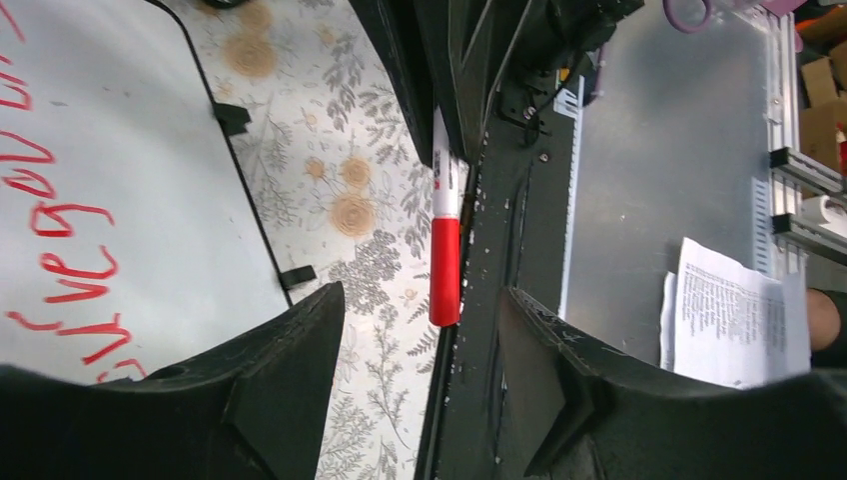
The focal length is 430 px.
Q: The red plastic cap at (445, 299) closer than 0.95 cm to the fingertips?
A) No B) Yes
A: A
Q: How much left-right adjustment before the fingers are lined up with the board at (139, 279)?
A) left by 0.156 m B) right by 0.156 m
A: A
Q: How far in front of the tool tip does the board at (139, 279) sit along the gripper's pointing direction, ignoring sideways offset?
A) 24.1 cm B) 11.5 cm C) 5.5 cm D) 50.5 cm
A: C
